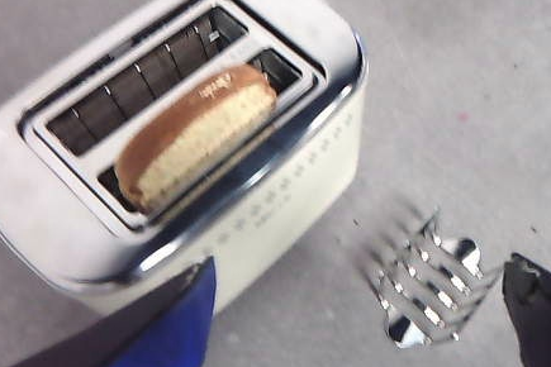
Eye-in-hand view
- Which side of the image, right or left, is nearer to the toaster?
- Left.
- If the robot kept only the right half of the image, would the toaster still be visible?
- No.
